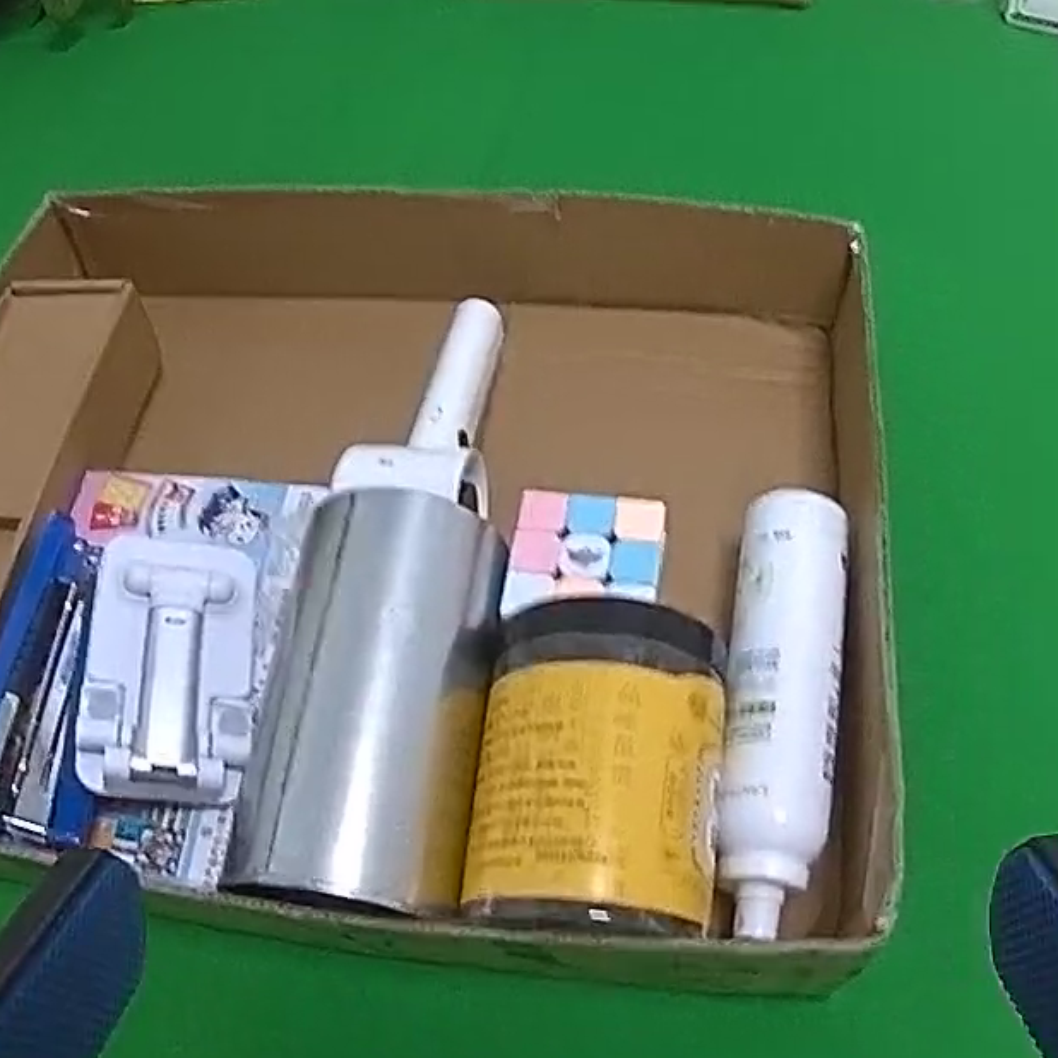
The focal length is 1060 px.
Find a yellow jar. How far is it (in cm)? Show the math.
Location: (593, 757)
Edges: (479, 750), (716, 769)
Size in the image = sqrt((716 - 479)^2 + (769 - 750)^2) = 238 px
True size ≈ 8.2 cm
Distance = focal length * true size / size in the image = 1060 * 8.2 / 238 = 36.5 cm
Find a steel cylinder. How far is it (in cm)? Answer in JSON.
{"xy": [372, 709], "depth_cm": 35.2}
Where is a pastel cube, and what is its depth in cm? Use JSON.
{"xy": [588, 548], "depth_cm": 42.2}
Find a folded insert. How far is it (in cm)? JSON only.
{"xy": [48, 387], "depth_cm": 47.1}
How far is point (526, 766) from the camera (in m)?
0.348
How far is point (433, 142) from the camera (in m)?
0.669
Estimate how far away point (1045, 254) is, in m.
0.593
